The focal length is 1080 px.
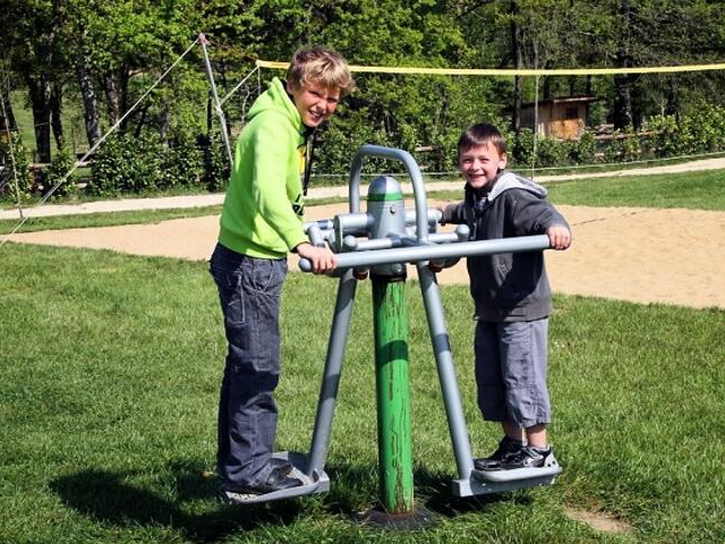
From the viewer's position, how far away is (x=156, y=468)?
4.62 meters

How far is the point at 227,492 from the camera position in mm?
3582

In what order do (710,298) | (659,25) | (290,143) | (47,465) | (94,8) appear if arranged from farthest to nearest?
(659,25) > (94,8) > (710,298) > (47,465) > (290,143)

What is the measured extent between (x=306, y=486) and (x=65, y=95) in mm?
45988

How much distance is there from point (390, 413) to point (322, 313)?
474 cm

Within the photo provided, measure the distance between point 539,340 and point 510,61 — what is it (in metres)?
45.8

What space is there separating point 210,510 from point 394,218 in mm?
1378

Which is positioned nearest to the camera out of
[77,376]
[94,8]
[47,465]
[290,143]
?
[290,143]

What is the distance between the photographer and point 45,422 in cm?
550

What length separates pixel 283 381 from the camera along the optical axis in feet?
20.2

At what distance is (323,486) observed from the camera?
3.61 meters

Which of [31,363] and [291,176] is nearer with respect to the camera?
[291,176]

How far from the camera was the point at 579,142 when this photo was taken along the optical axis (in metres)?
29.0

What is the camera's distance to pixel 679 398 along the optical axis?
5.47 metres

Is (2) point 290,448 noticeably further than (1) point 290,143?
Yes

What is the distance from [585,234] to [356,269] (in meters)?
10.7

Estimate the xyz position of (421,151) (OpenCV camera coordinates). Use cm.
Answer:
(159, -322, 2882)

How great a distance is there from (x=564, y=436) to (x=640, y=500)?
864 millimetres

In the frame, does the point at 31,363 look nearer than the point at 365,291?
Yes

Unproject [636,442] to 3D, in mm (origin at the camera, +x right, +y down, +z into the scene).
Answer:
(1182, 737, 4638)

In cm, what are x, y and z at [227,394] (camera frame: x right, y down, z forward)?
(-47, 42, 374)

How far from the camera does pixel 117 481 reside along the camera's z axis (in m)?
4.47

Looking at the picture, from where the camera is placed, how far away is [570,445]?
459 centimetres
